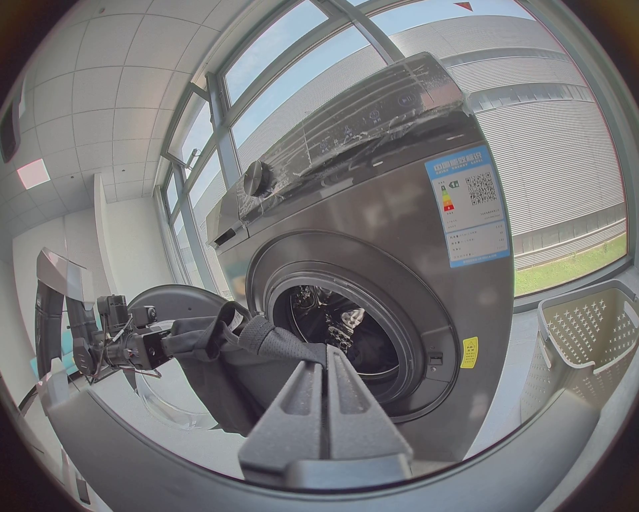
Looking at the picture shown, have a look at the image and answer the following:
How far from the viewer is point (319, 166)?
193 millimetres

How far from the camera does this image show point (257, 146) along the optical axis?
1226mm

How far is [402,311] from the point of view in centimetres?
20.5

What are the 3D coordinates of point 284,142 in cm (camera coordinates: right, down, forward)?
(-5.3, -16.5, 22.3)

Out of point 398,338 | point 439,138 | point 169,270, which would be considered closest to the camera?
point 439,138

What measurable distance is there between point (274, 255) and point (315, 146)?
193 mm

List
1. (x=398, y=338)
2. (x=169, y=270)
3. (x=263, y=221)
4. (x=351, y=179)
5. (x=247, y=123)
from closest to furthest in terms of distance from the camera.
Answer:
(x=351, y=179) < (x=398, y=338) < (x=263, y=221) < (x=247, y=123) < (x=169, y=270)

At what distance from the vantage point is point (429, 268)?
16.7 centimetres

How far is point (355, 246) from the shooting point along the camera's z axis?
212 millimetres

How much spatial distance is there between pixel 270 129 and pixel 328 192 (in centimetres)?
133.4

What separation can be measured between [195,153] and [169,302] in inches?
86.36

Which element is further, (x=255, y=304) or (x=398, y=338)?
(x=255, y=304)

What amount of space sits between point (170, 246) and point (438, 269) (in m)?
3.975

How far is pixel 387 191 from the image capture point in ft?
0.551

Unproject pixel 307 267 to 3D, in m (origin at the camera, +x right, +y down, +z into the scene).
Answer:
(-0.020, 0.019, 0.274)

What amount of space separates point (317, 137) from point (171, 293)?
43.7 cm

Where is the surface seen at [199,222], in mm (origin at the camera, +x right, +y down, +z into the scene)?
(-1689, -461, 2104)

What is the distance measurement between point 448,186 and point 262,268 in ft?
1.080

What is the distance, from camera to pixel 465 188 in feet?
0.412

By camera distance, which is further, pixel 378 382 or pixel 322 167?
pixel 378 382

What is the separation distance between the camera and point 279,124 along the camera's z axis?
106.7 centimetres

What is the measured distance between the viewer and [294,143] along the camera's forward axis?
211 millimetres

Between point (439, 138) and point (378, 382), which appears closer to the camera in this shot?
point (439, 138)
